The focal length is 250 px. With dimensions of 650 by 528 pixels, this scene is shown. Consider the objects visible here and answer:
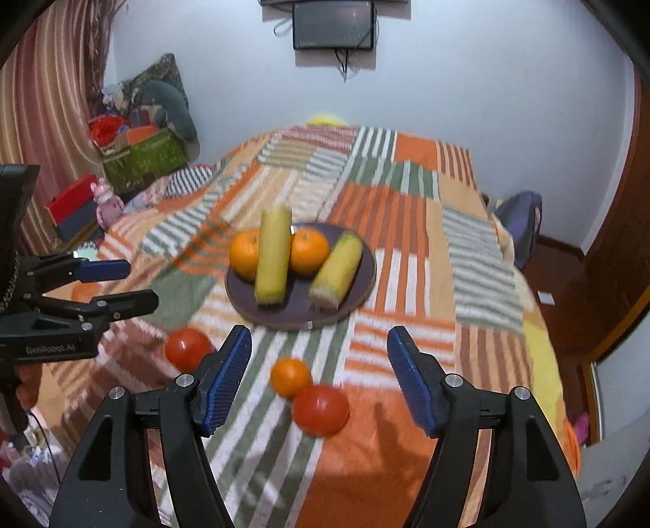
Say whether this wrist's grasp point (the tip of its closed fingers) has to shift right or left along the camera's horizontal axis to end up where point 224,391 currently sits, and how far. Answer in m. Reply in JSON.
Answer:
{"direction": "left", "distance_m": 0.033}

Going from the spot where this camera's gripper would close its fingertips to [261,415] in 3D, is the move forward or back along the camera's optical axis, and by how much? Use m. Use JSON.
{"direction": "forward", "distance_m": 0.060}

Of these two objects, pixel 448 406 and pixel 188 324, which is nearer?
pixel 448 406

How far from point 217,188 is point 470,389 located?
0.598 metres

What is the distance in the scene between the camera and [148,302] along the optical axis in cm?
14.8

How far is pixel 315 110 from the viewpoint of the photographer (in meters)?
1.170

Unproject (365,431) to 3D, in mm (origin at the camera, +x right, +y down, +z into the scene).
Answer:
(40, 135, 176)

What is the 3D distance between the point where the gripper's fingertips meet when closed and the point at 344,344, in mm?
121

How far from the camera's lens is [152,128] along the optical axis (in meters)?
1.110

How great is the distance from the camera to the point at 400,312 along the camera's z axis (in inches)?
10.64

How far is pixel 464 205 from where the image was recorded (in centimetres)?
45.9

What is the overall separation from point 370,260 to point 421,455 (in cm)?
23.3

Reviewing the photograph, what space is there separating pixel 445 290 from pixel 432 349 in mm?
90

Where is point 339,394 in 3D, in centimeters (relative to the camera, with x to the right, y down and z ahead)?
(1.6, 9.6, 17.5)

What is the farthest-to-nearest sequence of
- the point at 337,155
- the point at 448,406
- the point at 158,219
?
1. the point at 337,155
2. the point at 158,219
3. the point at 448,406

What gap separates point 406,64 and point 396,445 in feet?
4.622

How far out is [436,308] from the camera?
0.890 feet

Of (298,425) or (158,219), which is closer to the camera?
(298,425)

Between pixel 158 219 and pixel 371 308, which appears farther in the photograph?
pixel 158 219

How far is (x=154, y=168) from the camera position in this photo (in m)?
1.207

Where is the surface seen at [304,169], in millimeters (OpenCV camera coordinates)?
(-30, -217, 514)

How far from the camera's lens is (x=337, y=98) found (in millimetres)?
1094

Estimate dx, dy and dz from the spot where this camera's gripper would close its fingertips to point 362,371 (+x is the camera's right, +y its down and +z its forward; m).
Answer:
(0.040, 0.058, 0.088)

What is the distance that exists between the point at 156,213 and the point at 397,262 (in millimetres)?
465

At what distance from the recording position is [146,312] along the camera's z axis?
0.484 feet

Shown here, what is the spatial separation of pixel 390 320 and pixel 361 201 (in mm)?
245

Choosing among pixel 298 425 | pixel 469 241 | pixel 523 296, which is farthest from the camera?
pixel 469 241
